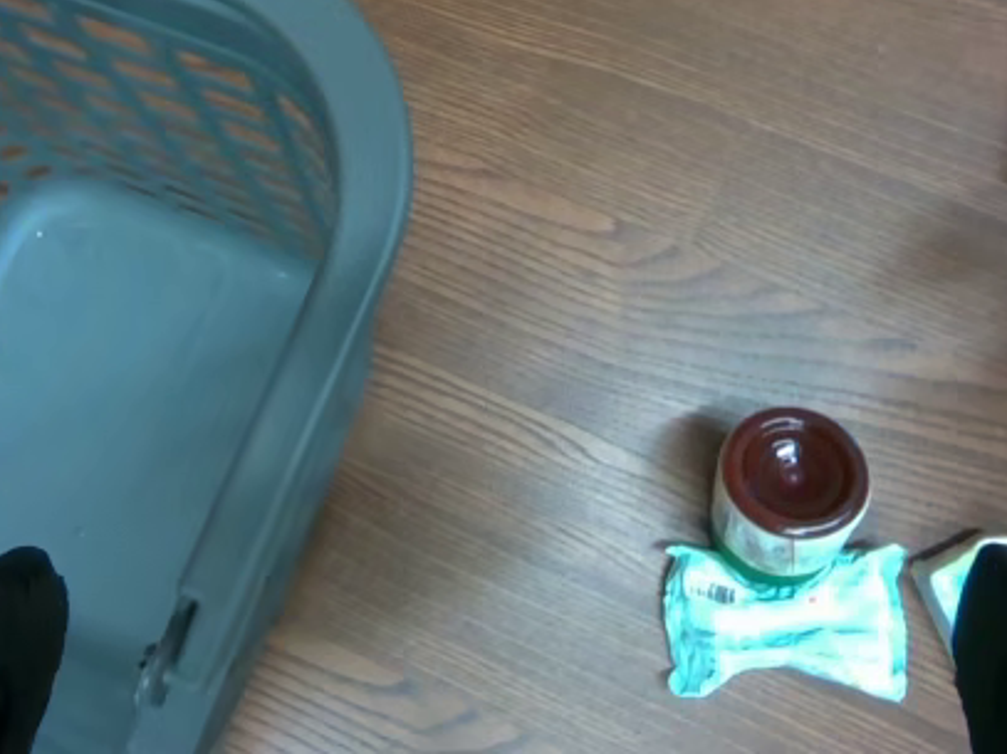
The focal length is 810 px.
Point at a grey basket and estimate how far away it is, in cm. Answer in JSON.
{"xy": [50, 134], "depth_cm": 39.0}
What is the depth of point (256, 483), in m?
0.18
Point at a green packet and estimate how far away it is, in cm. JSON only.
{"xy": [820, 626], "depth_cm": 40.9}
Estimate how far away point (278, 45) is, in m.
0.21
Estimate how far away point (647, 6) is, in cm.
50.4
